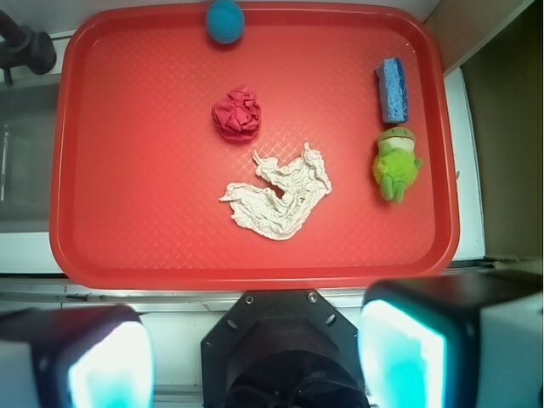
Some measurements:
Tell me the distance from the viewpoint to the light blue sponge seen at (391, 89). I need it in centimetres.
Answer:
About 30.7 cm.
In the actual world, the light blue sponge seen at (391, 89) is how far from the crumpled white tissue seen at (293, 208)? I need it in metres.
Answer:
About 0.174 m.
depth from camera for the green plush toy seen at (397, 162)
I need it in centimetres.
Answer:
About 28.9 cm.
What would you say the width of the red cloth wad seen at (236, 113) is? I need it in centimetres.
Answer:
About 5.3 cm.
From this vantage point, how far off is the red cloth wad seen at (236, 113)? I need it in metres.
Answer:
About 0.296 m.
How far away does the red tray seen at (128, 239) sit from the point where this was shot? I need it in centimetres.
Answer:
About 30.9 cm.
